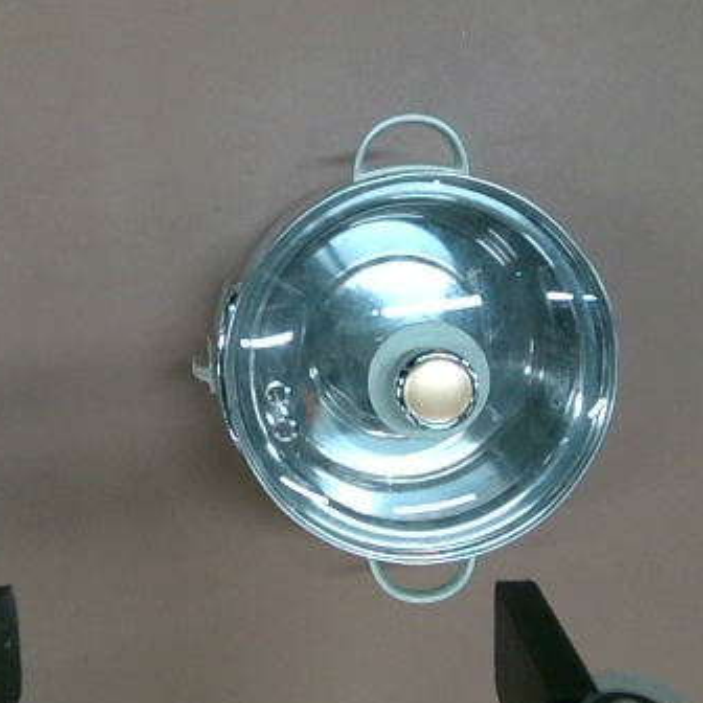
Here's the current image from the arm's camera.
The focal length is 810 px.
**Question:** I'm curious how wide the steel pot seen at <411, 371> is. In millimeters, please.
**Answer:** Around 243 millimeters.

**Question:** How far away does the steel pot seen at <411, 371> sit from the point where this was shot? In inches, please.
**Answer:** Around 17.5 inches.

